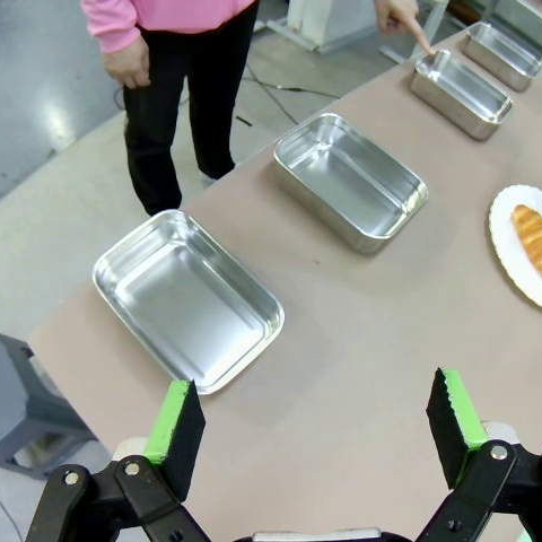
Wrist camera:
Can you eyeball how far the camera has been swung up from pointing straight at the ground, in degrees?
about 26 deg
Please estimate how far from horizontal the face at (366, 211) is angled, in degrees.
about 3 deg
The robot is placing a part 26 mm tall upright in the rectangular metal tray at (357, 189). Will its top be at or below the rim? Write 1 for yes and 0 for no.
1
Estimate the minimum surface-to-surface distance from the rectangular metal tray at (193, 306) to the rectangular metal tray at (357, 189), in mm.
about 121 mm
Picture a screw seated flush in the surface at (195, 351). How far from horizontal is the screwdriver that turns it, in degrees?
about 85 deg
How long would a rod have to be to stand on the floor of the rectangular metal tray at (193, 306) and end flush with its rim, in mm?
about 43 mm
